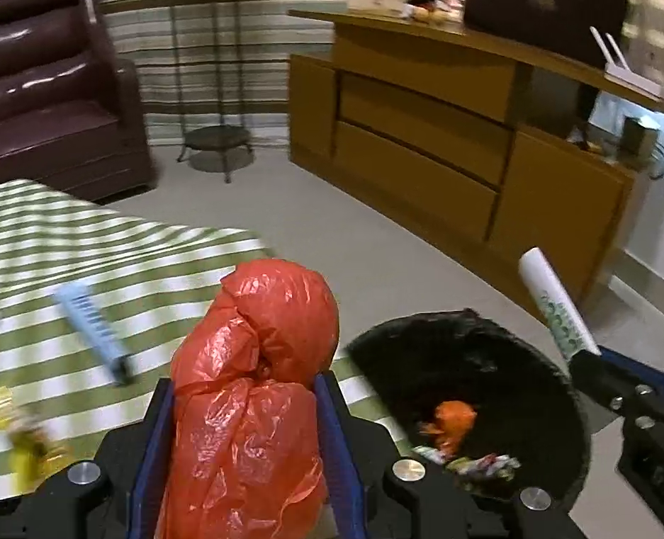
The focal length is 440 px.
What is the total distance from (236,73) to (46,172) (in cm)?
93.6

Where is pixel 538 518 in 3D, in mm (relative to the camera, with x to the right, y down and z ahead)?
(41, 45, 65)

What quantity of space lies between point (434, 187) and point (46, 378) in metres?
1.243

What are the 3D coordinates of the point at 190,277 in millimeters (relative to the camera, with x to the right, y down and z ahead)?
(-90, 5, 268)

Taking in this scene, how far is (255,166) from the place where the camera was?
1.838 metres

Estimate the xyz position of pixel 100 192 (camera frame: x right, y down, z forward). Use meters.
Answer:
(-0.867, -0.305, 1.467)

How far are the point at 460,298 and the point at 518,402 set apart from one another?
2.845ft

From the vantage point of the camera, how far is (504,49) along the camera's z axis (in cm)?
88.8

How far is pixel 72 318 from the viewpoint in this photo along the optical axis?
21.3 centimetres

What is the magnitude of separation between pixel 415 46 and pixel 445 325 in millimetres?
984

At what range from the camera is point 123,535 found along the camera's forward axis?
0.057 m

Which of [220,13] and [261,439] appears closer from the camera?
[261,439]

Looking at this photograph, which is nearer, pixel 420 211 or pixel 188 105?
pixel 420 211

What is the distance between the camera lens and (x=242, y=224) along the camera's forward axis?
1448 millimetres

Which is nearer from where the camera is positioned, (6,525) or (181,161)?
(6,525)

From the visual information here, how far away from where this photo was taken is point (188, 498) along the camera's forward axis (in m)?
0.088

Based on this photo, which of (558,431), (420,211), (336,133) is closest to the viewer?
(558,431)

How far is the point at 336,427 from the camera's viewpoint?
9.4 cm

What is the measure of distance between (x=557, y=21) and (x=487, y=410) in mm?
1358

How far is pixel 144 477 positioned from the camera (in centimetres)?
7.2

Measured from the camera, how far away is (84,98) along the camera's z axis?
1.568 metres

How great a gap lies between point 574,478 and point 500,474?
3.48 inches

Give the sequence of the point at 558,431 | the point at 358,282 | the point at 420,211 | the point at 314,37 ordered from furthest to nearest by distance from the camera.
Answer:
the point at 314,37
the point at 420,211
the point at 358,282
the point at 558,431
